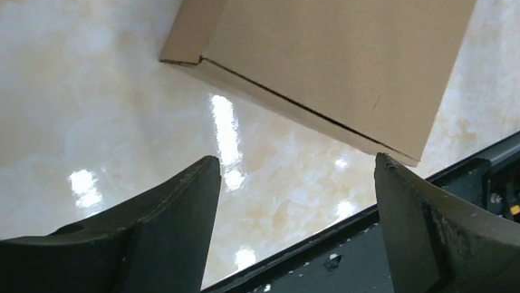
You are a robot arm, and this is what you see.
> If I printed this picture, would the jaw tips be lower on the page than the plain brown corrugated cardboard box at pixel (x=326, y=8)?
yes
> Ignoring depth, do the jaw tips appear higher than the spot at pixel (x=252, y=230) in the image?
yes
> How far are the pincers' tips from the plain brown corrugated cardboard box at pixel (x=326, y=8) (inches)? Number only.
3.5
